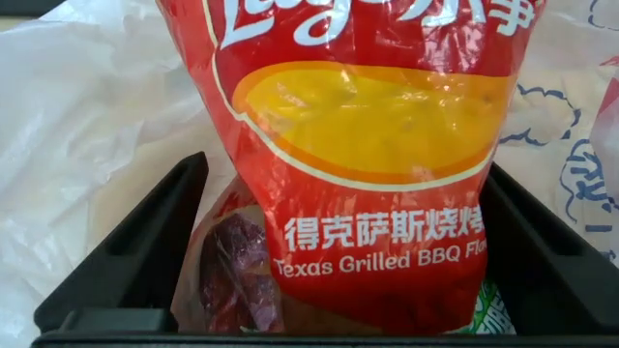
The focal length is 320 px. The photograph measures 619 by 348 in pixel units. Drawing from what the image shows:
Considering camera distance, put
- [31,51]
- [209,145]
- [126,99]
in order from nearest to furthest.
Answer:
[31,51] → [126,99] → [209,145]

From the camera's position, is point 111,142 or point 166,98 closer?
point 111,142

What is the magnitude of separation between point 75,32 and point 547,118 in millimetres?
232

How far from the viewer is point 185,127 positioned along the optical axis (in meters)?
0.17

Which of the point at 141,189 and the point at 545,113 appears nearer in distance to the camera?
the point at 141,189

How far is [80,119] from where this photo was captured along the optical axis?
0.418 ft

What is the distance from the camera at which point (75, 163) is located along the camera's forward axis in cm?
12.4

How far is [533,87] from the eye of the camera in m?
0.18

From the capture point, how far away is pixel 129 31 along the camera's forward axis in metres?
0.14

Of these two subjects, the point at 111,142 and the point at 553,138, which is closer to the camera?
the point at 111,142

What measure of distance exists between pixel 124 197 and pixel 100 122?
3.4 cm

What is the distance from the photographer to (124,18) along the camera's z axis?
0.14 m

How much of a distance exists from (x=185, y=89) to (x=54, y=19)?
59 millimetres

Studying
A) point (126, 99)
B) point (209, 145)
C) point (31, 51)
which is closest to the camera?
point (31, 51)

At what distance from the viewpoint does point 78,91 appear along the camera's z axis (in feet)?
0.42

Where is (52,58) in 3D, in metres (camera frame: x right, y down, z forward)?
(-0.098, -0.045, 0.120)

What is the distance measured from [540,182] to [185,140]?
0.594ft

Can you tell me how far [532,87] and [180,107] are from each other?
0.20 metres

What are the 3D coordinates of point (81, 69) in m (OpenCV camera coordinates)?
(-0.094, -0.044, 0.130)

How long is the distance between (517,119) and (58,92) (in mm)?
232

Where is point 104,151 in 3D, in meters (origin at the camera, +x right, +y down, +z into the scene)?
(-0.085, -0.010, 0.131)

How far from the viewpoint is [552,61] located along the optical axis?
0.576 ft

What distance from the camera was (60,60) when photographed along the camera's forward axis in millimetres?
123
